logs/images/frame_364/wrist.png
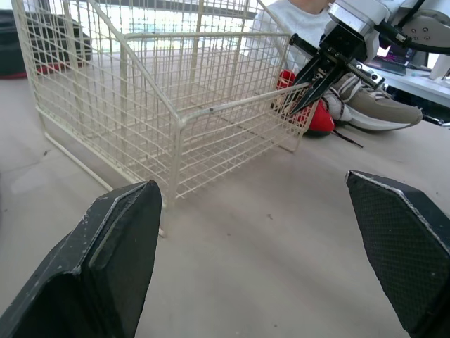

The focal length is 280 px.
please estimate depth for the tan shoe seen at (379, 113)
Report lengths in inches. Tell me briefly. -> Depth: 18.9 in.
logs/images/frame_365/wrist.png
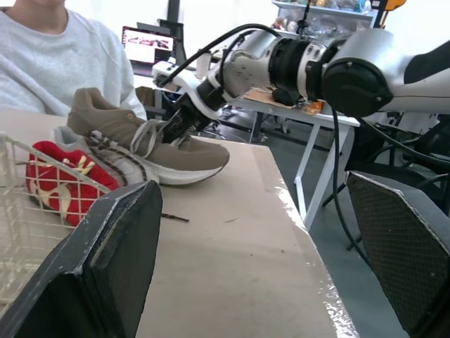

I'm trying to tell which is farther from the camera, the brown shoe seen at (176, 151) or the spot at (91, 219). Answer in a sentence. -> The brown shoe seen at (176, 151) is more distant.
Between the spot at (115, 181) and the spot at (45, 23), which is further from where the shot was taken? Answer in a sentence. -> The spot at (45, 23) sits farther back.
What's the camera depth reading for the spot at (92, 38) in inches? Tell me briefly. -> Close to 31.2 in.
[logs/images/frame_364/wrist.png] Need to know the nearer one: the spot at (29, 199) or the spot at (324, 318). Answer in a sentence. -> The nearer one is the spot at (324, 318).
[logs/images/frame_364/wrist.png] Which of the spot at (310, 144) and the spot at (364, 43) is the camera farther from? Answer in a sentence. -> The spot at (310, 144) is deeper.
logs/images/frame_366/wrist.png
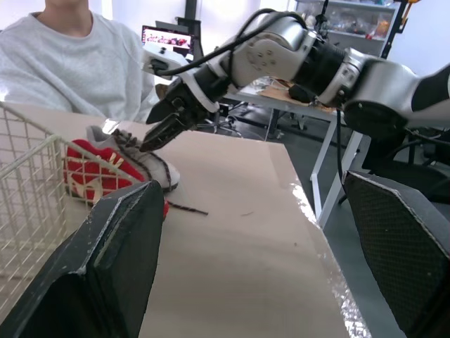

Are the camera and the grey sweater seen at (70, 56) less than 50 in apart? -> yes
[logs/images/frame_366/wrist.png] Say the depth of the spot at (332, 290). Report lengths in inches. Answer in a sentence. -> The spot at (332, 290) sits about 11.3 in away.
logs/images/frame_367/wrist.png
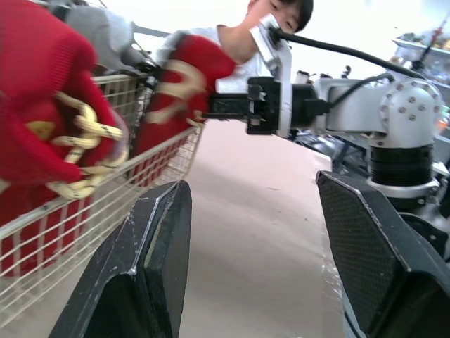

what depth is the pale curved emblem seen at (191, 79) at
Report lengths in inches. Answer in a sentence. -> I'd estimate 10.0 in.
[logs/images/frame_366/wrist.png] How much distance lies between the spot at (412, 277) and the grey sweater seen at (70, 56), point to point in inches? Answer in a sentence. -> The distance is about 34.4 in.
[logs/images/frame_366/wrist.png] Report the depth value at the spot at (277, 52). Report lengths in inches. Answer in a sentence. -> The camera is 11.7 in from the spot at (277, 52).
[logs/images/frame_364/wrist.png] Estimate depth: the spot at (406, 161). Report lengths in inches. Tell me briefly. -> Close to 16.7 in.
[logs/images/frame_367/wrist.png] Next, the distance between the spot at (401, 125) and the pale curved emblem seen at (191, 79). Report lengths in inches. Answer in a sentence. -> I'd say 7.7 in.
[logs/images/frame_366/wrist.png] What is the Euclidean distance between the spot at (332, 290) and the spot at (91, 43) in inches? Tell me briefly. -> About 32.8 in.
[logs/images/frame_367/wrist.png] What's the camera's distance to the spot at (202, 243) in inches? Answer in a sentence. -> It's about 11.7 in away.
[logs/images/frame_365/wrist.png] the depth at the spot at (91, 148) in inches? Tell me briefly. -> Close to 13.3 in.
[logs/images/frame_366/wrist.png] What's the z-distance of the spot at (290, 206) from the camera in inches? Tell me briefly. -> About 16.6 in.
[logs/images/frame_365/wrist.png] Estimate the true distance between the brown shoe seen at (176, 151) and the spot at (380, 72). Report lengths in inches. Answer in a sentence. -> It's about 10.1 in.
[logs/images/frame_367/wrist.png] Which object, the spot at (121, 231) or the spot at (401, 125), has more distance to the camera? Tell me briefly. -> Looks like the spot at (401, 125).
